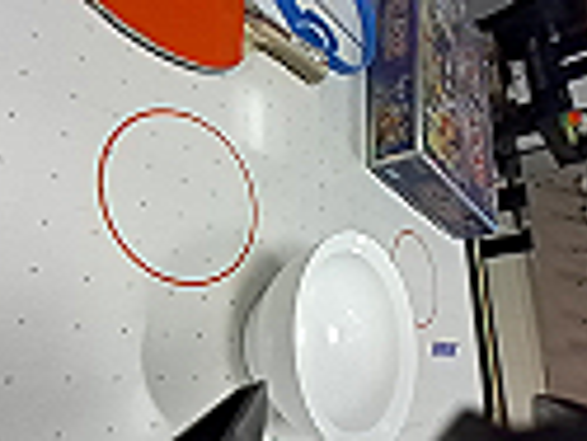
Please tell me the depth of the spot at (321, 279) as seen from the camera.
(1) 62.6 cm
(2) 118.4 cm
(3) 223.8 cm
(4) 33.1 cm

(4) 33.1 cm

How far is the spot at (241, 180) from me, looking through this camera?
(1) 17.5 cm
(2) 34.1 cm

(2) 34.1 cm

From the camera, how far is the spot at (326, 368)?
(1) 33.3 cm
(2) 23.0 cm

(1) 33.3 cm

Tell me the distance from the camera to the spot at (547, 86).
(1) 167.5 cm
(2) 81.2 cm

(1) 167.5 cm

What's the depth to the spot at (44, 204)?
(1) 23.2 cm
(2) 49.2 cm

(1) 23.2 cm

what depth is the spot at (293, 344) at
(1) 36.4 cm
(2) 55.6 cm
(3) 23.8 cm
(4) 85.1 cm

(3) 23.8 cm

